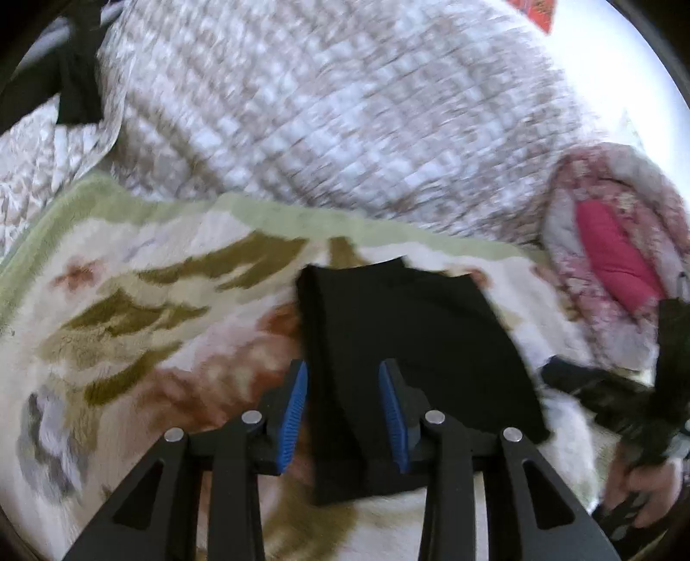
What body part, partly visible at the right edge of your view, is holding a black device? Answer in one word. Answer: Hand
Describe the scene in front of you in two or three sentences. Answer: A piece of black fabric, apparently a folded garment, lies on a cream blanket with a flower and leaf pattern, with my two gripper fingers in front of it. Behind it is a shiny, pale quilted cover, and a bundle of pink and white patterned fabric sits on the right. At the right edge, a hand is holding another black gripper-like device.
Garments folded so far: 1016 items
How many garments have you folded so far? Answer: I have folded 1016 items so far.
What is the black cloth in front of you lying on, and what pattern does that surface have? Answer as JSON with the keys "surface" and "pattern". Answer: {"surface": "blanket", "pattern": "floral"}
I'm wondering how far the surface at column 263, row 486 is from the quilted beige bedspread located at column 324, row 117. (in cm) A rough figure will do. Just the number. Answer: 36
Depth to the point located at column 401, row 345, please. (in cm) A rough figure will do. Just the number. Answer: 18
